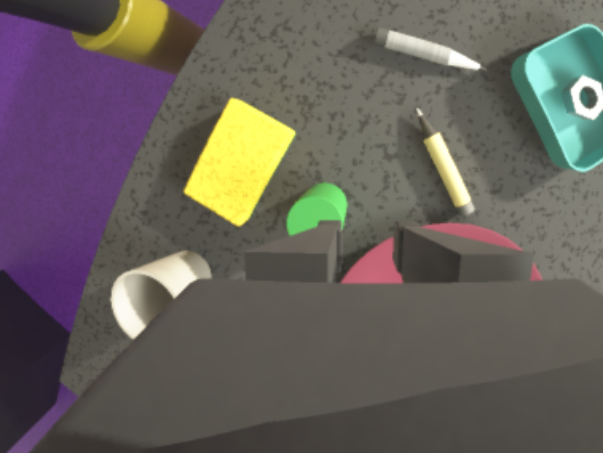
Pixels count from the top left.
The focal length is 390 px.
For the surface at (x=101, y=248) and the cylinder at (x=316, y=208), whose distance to the camera is larger?

the surface at (x=101, y=248)

Quick one: depth of the marker at (x=445, y=168)? Round it.

33 centimetres

In this picture, how far from the camera is the sponge at (x=238, y=161)? Round it.

34 centimetres

From where this photo was taken, how far away is the nut at (x=591, y=93)? Round it.

29 centimetres

Is it the surface at (x=514, y=16) or the surface at (x=134, y=236) that's closer to the camera?

the surface at (x=514, y=16)

Is it the case that the cup at (x=149, y=294) lies farther from the camera than the surface at (x=11, y=200)?

no

So how far away from us is the tray at (x=551, y=85) in this picture? Round it.

31 centimetres

